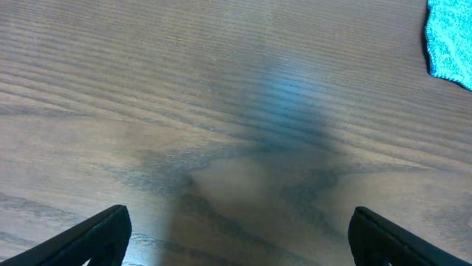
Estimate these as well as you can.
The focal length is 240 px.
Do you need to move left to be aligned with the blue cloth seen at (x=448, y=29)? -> no
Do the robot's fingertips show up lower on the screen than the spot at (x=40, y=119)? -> yes
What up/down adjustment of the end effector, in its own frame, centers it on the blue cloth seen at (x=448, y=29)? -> 6.2 centimeters up
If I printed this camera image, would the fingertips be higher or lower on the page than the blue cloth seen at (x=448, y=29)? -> lower
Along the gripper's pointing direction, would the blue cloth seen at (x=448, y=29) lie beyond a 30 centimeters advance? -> no
